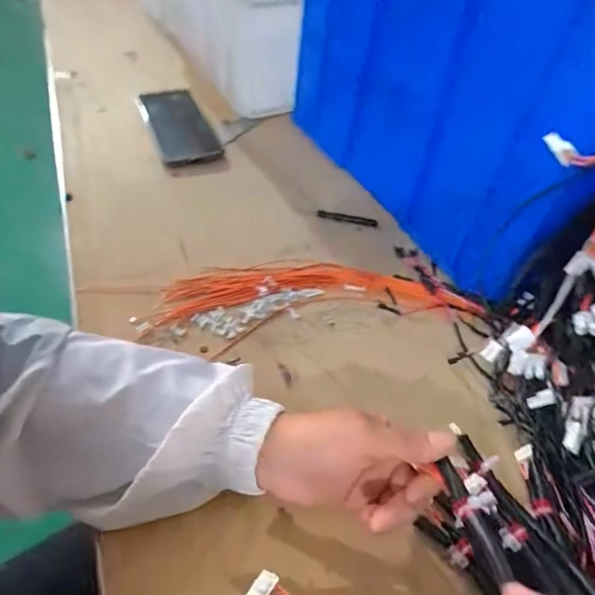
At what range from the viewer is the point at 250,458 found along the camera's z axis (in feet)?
0.981

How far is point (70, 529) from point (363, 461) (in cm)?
38.8

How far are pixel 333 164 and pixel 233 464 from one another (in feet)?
1.365

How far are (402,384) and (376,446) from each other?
13.2 cm

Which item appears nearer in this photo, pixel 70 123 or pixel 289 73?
pixel 70 123

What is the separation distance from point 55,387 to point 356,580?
233 mm

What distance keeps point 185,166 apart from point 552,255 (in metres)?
0.407

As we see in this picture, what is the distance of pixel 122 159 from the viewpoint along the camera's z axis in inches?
24.20

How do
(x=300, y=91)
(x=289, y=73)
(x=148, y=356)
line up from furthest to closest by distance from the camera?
(x=289, y=73) > (x=300, y=91) > (x=148, y=356)

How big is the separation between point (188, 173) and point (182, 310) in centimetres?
20.8

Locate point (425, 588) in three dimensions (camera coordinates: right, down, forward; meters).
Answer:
(0.082, 0.188, 0.306)

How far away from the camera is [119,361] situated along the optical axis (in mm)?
325

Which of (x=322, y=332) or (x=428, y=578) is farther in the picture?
(x=322, y=332)

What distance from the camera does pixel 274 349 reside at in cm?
42.3

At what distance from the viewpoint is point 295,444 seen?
299 millimetres

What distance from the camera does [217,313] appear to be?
434 mm

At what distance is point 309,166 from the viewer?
58.9 cm

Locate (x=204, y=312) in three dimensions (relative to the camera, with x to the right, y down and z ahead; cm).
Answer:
(-8.5, 1.4, 43.3)

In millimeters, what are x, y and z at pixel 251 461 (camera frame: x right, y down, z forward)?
(-29, 103, 299)

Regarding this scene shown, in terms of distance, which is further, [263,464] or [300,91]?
[300,91]

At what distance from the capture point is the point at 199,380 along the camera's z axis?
0.337 metres

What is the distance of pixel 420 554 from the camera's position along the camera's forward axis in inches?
12.59

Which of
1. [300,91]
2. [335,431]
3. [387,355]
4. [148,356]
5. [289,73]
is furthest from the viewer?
[289,73]
